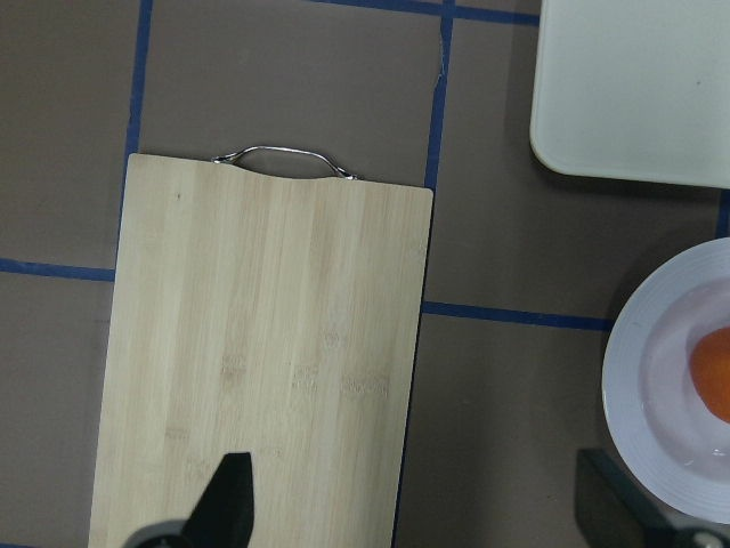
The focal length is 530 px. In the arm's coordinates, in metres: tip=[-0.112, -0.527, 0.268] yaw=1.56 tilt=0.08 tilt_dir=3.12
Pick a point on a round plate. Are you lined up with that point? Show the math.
Round plate: at (670, 440)
Going straight down, the gripper lands at: (383, 338)
Offset right in the picture ≈ 0.224 m
Offset up in the picture ≈ -0.081 m
Picture right, in the arm's axes = (cos(yaw), sin(yaw)) = (cos(1.56), sin(1.56)) = (0.011, 1.000)
Picture up, in the arm's axes = (-sin(yaw), cos(yaw)) = (-1.000, 0.011)
Move = offset right × picture right + offset up × picture up = 0.224 × (0.011, 1.000) + (-0.081) × (-1.000, 0.011) = (0.083, 0.223) m
Goal = tip + move = (-0.112, -0.527) + (0.083, 0.223) = (-0.029, -0.304) m
Length of the move = √(0.083² + 0.223²) = 0.238 m
Lined up (within 0.02 m)? 0.238 ≥ 0.02, so no
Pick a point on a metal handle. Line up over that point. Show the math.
Metal handle: at (234, 156)
Going straight down, the gripper lands at: (383, 338)
Offset right in the picture ≈ -0.118 m
Offset up in the picture ≈ 0.144 m
Picture right, in the arm's axes = (cos(yaw), sin(yaw)) = (cos(1.56), sin(1.56)) = (0.011, 1.000)
Picture up, in the arm's axes = (-sin(yaw), cos(yaw)) = (-1.000, 0.011)
Move = offset right × picture right + offset up × picture up = -0.118 × (0.011, 1.000) + 0.144 × (-1.000, 0.011) = (-0.145, -0.116) m
Goal = tip + move = (-0.112, -0.527) + (-0.145, -0.116) = (-0.257, -0.643) m
Length of the move = √((-0.145)² + (-0.116)²) = 0.186 m
Lined up to begin with (within 0.02 m)? 0.186 ≥ 0.02, so no
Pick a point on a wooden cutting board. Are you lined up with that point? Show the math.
Wooden cutting board: at (267, 291)
Going straight down, the gripper lands at: (383, 338)
Offset right in the picture ≈ -0.091 m
Offset up in the picture ≈ 0.037 m
Picture right, in the arm's axes = (cos(yaw), sin(yaw)) = (cos(1.56), sin(1.56)) = (0.011, 1.000)
Picture up, in the arm's axes = (-sin(yaw), cos(yaw)) = (-1.000, 0.011)
Move = offset right × picture right + offset up × picture up = -0.091 × (0.011, 1.000) + 0.037 × (-1.000, 0.011) = (-0.038, -0.091) m
Goal = tip + move = (-0.112, -0.527) + (-0.038, -0.091) = (-0.150, -0.618) m
Length of the move = √((-0.038)² + (-0.091)²) = 0.099 m
Lined up (within 0.02 m)? 0.099 ≥ 0.02, so no
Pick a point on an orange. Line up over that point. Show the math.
Orange: at (711, 354)
Going straight down, the gripper lands at: (383, 338)
Offset right in the picture ≈ 0.247 m
Offset up in the picture ≈ -0.011 m
Picture right, in the arm's axes = (cos(yaw), sin(yaw)) = (cos(1.56), sin(1.56)) = (0.011, 1.000)
Picture up, in the arm's axes = (-sin(yaw), cos(yaw)) = (-1.000, 0.011)
Move = offset right × picture right + offset up × picture up = 0.247 × (0.011, 1.000) + (-0.011) × (-1.000, 0.011) = (0.014, 0.247) m
Goal = tip + move = (-0.112, -0.527) + (0.014, 0.247) = (-0.098, -0.280) m
Length of the move = √(0.014² + 0.247²) = 0.247 m
Lined up to begin with (within 0.02 m)? 0.247 ≥ 0.02, so no
